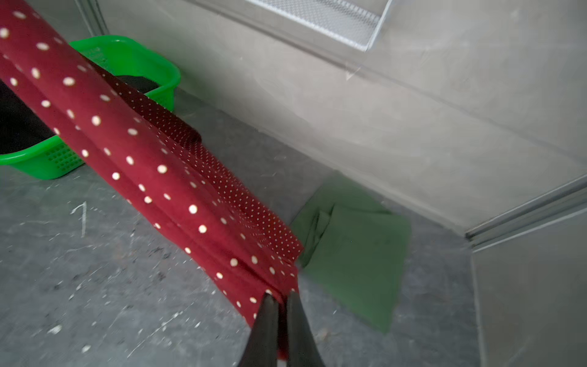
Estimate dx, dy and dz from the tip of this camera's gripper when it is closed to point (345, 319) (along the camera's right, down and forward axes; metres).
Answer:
(0.107, 0.167, 0.258)

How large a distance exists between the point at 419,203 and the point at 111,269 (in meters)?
0.673

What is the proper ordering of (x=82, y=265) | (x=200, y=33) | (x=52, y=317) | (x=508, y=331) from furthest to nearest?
(x=200, y=33)
(x=508, y=331)
(x=82, y=265)
(x=52, y=317)

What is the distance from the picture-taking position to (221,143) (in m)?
0.521

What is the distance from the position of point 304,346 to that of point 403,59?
1.429 feet

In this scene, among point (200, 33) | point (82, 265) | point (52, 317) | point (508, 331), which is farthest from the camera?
point (200, 33)

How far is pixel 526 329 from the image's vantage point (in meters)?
0.366

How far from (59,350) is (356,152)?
0.614 meters

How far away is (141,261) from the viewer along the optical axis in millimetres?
348

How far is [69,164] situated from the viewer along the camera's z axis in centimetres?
39.8

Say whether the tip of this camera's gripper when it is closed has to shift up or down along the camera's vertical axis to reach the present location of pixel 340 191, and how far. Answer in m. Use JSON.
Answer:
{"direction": "up", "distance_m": 0.034}

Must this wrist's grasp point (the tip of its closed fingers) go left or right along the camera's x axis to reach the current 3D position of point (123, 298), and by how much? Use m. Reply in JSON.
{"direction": "left", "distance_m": 0.246}

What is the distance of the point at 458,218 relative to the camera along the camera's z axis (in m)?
0.519

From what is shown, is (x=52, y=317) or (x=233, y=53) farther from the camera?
(x=233, y=53)

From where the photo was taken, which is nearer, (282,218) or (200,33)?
(282,218)

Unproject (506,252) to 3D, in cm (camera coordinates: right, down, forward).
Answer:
(48.9, 13.9, 44.7)

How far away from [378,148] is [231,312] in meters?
0.441

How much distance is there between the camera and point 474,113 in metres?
0.363

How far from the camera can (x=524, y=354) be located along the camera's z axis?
35.6 cm

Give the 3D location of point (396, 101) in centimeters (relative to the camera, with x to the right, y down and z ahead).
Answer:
(22.5, -15.1, 40.6)

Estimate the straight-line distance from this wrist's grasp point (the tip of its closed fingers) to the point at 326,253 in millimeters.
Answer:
308

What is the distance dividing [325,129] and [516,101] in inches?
12.92

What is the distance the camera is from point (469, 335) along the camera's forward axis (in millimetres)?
378

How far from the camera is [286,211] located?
1.470ft

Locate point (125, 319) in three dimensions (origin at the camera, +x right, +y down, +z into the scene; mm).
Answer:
(-233, 188, 305)

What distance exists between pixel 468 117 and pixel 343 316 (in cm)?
39.9
